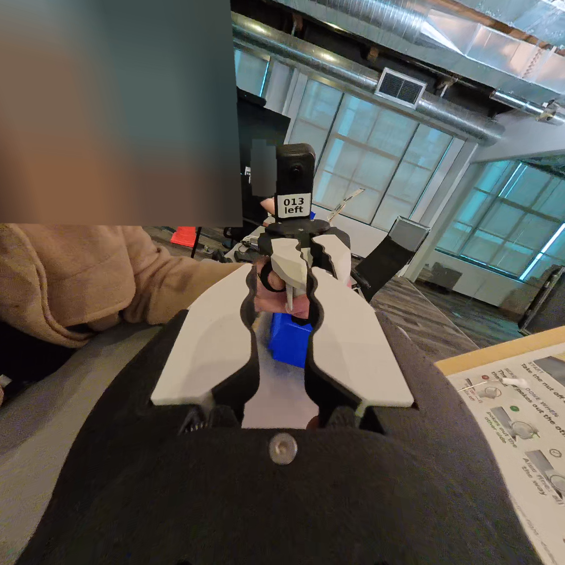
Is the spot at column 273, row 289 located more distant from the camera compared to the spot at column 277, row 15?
No.

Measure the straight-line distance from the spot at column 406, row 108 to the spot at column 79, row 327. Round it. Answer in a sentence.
I get 16 feet.

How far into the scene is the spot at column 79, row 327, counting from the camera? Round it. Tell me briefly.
About 1 foot.

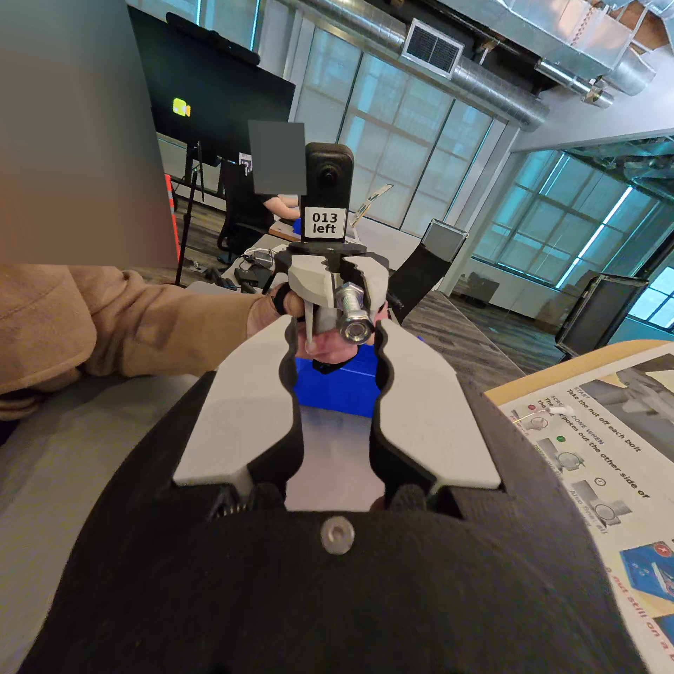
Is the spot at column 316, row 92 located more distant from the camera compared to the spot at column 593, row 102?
Yes.

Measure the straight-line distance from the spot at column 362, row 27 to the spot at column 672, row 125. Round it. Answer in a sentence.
I get 11 feet.

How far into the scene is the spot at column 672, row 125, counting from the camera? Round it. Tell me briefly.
About 8 feet.

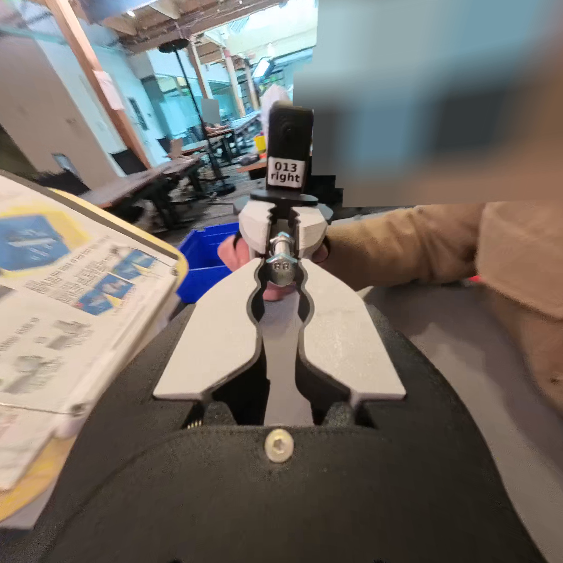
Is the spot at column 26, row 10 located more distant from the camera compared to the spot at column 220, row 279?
Yes.

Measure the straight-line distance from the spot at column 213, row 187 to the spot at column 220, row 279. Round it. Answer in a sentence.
I get 14 feet.

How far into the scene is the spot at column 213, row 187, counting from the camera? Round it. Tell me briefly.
About 14 feet.

